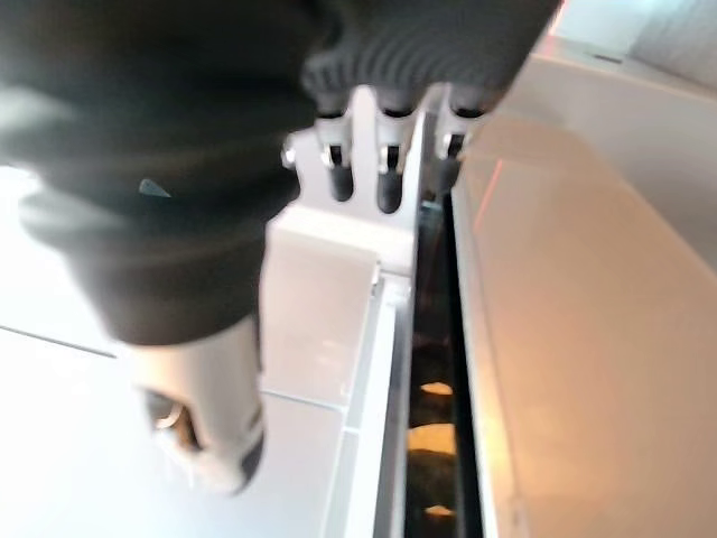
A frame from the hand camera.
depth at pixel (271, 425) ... 515 mm.
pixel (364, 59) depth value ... 70 mm.
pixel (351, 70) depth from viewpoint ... 72 mm.
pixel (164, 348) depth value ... 68 mm.
